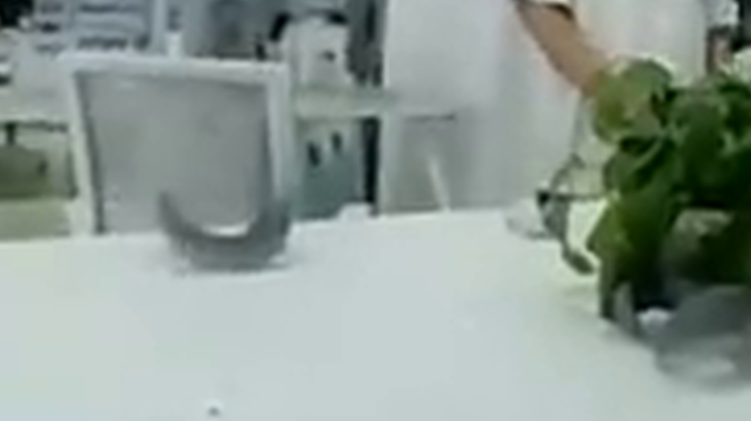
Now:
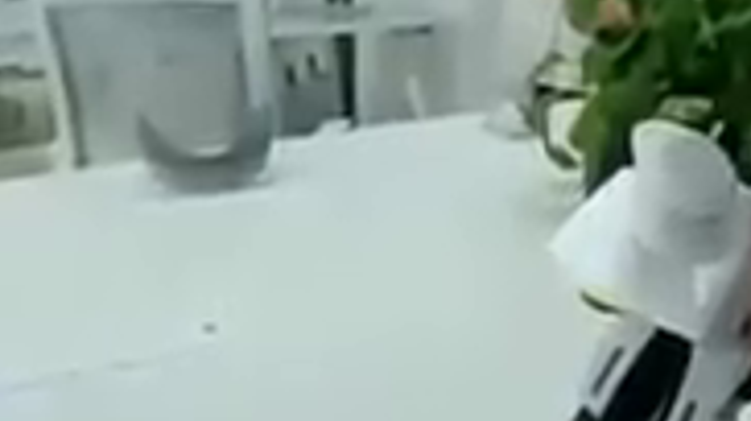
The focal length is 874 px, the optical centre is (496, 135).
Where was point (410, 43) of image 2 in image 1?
[435, 129]
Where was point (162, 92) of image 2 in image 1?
[185, 166]
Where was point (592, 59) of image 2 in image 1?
[613, 168]
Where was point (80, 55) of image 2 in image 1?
[105, 122]
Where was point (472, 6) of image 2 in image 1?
[499, 97]
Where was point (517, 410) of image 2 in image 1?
out of view
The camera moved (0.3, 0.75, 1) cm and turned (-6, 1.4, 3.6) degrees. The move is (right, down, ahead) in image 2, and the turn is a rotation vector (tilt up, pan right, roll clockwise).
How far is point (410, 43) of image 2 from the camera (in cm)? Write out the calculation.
Match in image 1: (435, 129)
Lens distortion: small
Corrected for the turn = (435, 129) rotated by (6, -1.4, -3.6) degrees = (410, 42)
Shift in y = 42 - 43 = -1 px, too small to triangulate
Estimated depth ~ 333.5 cm
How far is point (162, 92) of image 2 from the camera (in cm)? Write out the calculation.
Match in image 1: (185, 166)
Lens distortion: too large to triangulate
Estimated depth ~ 139.4 cm
